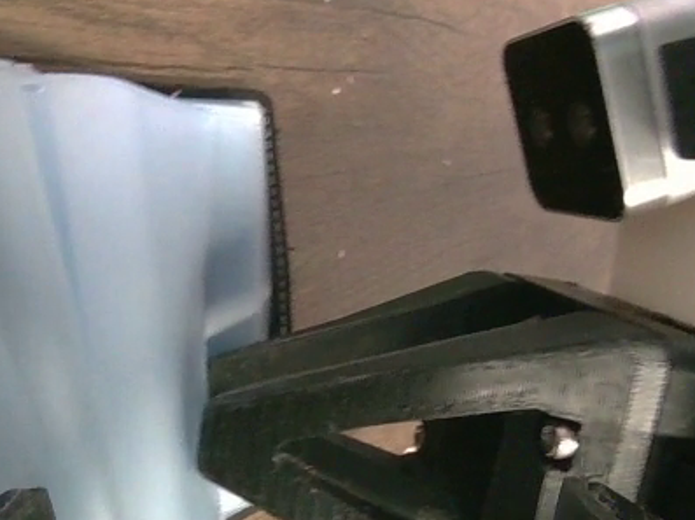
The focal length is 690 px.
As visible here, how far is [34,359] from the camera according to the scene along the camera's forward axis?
10.7cm

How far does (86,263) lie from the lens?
11.7cm

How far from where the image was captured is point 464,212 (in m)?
0.278

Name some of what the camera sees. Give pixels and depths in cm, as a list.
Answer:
- raised sleeves [32,342]: 10.6 cm

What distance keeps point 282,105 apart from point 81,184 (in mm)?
85

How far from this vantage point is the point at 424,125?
0.254 m

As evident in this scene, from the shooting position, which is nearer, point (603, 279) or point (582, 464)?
point (582, 464)

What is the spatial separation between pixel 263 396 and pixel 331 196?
93mm

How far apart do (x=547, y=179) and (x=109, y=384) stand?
10.7cm

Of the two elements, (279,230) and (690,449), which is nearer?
(690,449)

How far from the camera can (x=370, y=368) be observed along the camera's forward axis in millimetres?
125

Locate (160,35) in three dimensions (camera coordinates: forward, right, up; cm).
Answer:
(15.5, -4.3, 5.1)

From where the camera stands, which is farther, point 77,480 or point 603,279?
point 603,279

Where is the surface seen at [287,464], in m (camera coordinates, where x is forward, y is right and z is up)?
(0.128, -0.011, -0.039)

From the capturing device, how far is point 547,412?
0.390 ft

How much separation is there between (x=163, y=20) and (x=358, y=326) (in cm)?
8.3

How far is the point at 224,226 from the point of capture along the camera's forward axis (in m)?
0.152

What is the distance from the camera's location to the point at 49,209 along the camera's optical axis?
109 mm
